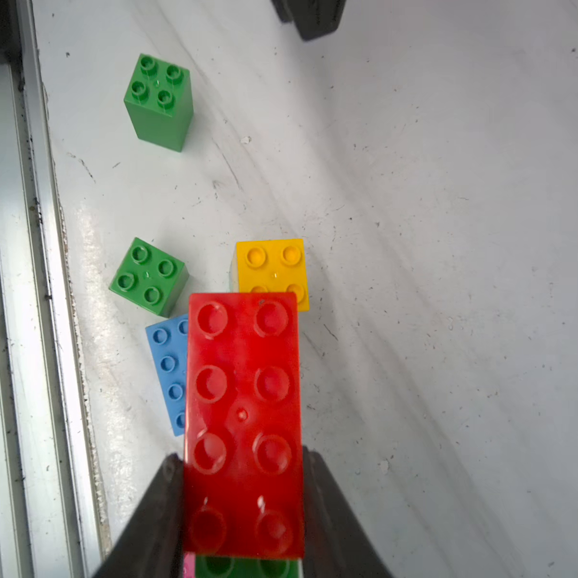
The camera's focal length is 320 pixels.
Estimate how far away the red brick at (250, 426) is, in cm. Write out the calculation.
Real span ≈ 3.1 cm
Endpoints: (185, 426), (300, 426)
Apparent span = 300 − 185 = 115 px
Depth = focal length × real span / apparent span = 320 × 3.1 / 115 = 8.6 cm
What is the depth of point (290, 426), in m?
0.085
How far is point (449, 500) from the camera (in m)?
0.219
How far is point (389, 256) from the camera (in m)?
0.237
